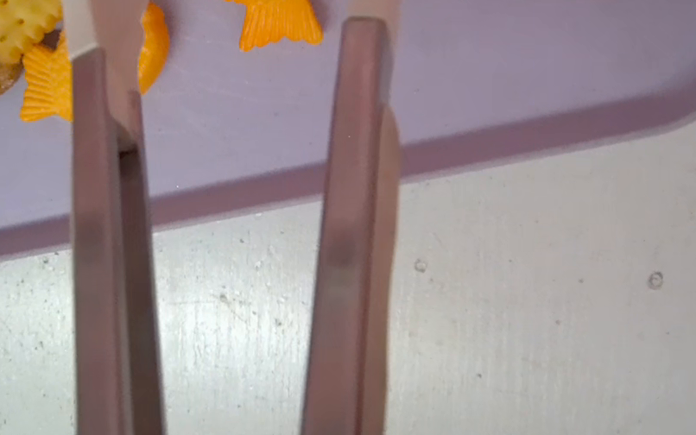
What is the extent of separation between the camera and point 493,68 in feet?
0.688

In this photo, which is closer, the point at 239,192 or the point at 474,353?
the point at 239,192

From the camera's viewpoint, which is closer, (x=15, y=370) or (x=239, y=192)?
(x=239, y=192)

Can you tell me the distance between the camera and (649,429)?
252 mm

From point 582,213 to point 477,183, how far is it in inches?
1.44

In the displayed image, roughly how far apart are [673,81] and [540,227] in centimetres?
6.2

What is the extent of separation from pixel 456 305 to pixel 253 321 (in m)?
0.078

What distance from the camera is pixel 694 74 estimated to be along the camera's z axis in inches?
8.38

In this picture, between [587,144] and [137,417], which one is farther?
[587,144]

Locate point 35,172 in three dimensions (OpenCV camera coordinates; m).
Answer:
(-0.127, -0.016, 0.217)

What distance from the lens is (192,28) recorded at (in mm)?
202

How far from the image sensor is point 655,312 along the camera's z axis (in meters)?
0.239

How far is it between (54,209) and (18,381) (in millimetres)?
78

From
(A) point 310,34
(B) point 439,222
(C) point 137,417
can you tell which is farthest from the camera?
(B) point 439,222

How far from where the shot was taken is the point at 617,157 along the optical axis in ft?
0.729

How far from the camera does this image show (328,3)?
0.202 m

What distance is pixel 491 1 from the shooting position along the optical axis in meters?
0.204

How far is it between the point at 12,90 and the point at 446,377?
0.200 meters

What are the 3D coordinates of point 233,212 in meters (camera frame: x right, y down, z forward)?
(-0.043, -0.002, 0.212)

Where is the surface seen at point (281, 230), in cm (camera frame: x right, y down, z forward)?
(-2.8, 0.4, 22.7)

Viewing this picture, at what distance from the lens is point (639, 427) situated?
0.252 metres

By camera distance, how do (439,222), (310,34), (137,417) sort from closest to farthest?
(137,417) < (310,34) < (439,222)

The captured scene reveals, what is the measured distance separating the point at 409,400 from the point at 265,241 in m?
0.082
